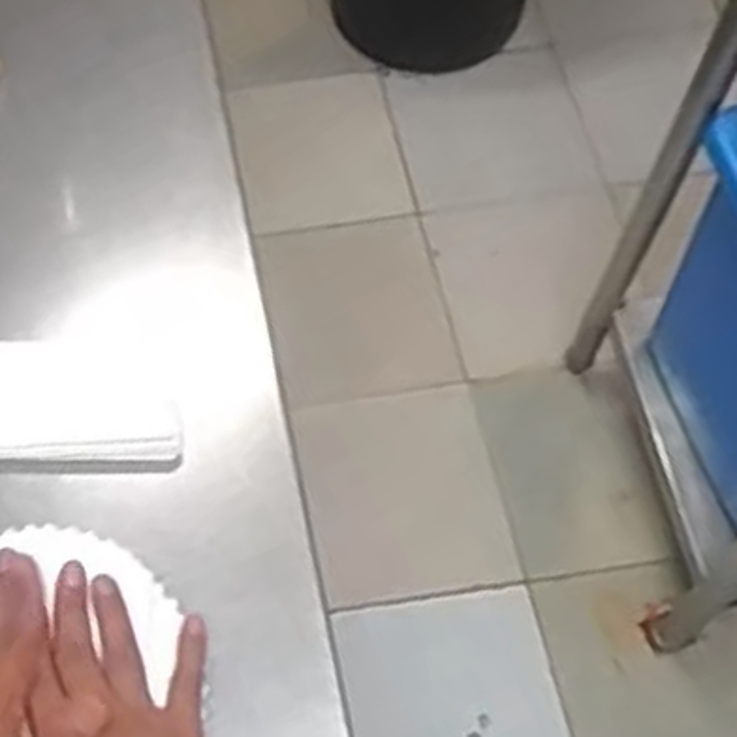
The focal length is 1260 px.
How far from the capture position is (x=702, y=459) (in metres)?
1.621

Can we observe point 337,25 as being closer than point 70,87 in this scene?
No

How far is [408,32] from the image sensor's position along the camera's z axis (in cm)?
214.7

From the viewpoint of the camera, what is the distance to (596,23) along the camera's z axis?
2.194 m

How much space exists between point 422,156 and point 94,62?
113.3 cm

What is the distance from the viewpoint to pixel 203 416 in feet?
2.861

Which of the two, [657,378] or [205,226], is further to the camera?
[657,378]

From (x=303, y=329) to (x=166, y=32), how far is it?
855 mm

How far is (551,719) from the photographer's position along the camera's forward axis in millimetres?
1606

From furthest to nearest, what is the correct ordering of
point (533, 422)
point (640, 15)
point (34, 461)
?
point (640, 15)
point (533, 422)
point (34, 461)

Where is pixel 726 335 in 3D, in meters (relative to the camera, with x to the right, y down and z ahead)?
(0.427, -0.041, 1.582)

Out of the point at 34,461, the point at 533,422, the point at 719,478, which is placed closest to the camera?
the point at 34,461

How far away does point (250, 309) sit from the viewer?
909 millimetres

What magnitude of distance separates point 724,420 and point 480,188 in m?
0.599

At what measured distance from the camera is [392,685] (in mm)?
1591

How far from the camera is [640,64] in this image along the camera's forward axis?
2.161 metres

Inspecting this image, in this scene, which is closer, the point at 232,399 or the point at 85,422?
the point at 85,422

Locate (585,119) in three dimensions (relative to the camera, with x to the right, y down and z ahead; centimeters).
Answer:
(36.6, -42.6, 219.1)

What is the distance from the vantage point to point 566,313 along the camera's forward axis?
1.909 meters

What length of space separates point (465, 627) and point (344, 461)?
0.270 meters

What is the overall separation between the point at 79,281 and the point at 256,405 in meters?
0.162

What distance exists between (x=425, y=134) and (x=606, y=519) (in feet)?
2.339

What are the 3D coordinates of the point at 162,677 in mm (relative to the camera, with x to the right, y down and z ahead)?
(-118, 177, 718)
